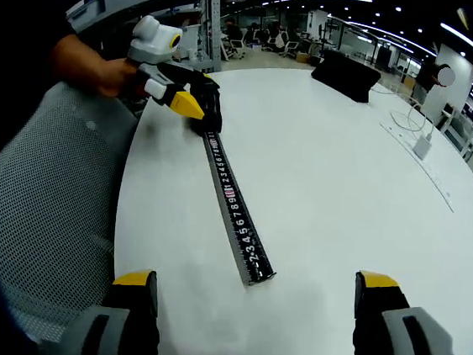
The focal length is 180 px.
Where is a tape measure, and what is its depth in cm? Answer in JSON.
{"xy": [254, 265], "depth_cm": 14.7}
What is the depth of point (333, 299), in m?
0.138
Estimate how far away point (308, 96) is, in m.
0.410
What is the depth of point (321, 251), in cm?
17.0
